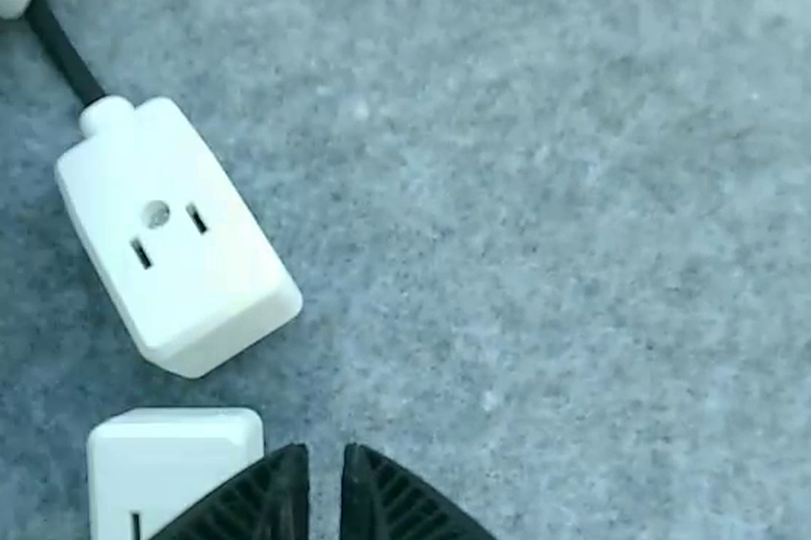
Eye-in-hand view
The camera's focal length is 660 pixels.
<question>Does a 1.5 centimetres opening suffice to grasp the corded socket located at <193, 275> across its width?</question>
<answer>nope</answer>
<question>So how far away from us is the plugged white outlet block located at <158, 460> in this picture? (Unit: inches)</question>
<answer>4.9 inches</answer>
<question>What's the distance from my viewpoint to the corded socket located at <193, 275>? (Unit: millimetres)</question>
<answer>123 millimetres</answer>
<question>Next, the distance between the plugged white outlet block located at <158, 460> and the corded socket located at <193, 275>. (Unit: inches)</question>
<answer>1.4 inches</answer>
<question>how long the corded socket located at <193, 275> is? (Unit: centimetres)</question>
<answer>5.9 centimetres</answer>
